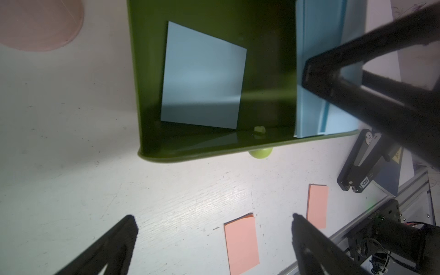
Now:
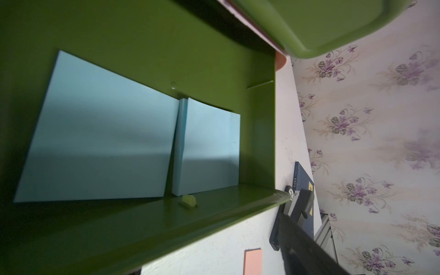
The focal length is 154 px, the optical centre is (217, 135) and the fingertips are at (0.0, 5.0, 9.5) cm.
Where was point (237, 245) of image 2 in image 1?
[301, 178]
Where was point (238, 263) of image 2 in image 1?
[302, 193]
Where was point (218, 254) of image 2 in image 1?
[283, 182]
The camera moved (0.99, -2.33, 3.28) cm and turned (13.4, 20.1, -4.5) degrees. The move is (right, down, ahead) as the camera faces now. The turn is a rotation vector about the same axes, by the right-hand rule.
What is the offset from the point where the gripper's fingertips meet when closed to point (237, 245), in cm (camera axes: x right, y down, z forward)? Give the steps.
Same point in image 1: (301, 178)
Lens distortion: small, but non-square pixels can throw off triangulation
Estimated depth ≈ 26.2 cm
Right of the camera ≈ 3.5 cm
Down from the camera ≈ 17.5 cm
From the fingertips = (right, down, depth) − fingertips = (3.5, 17.5, 26.2) − (0.0, 5.0, 9.5) = (3.5, 12.5, 16.7) cm
Is that point where the fingertips would close? no
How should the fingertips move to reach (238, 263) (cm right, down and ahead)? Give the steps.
Same point in image 1: (302, 193)
Lens distortion: small, but non-square pixels can throw off triangulation
Estimated depth ≈ 25.7 cm
Right of the camera ≈ 3.5 cm
Down from the camera ≈ 20.0 cm
From the fingertips = (right, down, depth) − fingertips = (3.5, 20.0, 25.7) − (0.0, 5.0, 9.5) = (3.5, 15.0, 16.2) cm
Is that point where the fingertips would close? no
